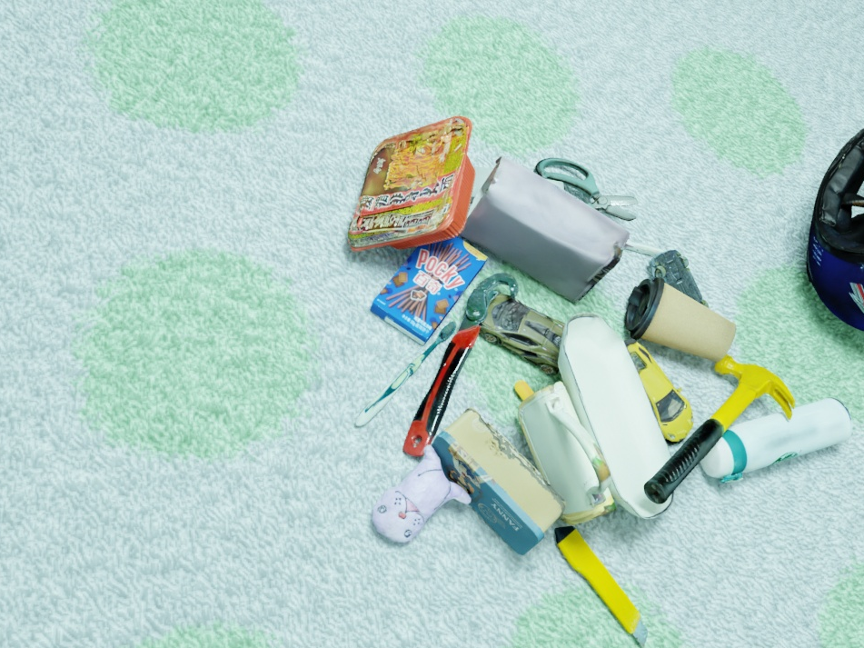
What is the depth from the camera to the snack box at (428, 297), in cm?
109.6
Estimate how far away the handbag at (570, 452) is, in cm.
96.8
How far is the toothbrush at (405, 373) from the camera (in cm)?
103.9
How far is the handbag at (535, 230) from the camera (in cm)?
110.6
